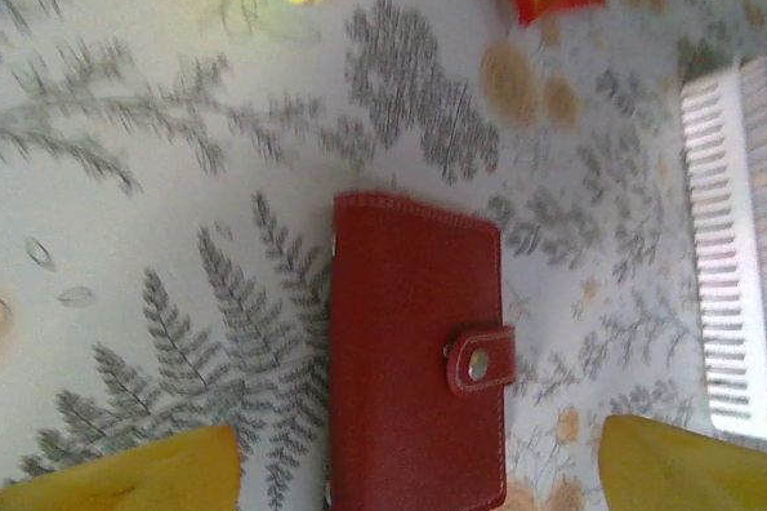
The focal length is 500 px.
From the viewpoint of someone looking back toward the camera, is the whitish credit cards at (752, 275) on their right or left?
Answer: left
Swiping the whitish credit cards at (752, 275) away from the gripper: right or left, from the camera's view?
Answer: right
